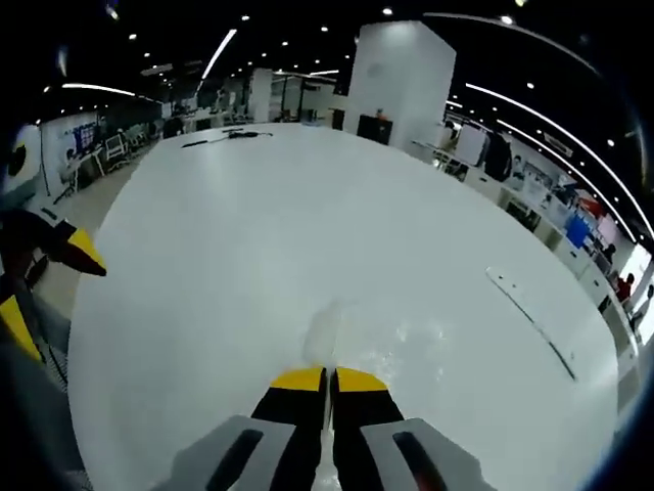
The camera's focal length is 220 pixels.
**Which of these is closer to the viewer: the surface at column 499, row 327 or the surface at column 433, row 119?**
The surface at column 499, row 327.

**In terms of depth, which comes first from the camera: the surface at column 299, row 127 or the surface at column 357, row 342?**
The surface at column 357, row 342.

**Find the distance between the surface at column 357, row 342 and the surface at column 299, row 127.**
54.1 inches.

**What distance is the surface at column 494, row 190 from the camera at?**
61.1 inches.

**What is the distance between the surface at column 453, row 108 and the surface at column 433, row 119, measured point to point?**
137.5 inches.

